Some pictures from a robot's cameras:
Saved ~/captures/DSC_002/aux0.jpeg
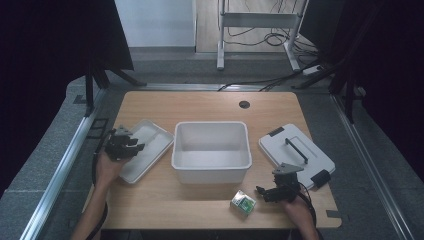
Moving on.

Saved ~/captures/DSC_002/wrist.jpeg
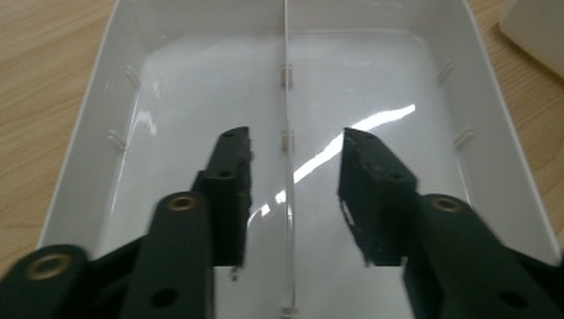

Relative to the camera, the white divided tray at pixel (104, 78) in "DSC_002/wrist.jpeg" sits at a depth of 14 centimetres.
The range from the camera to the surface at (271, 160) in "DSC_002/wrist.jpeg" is 15 centimetres.
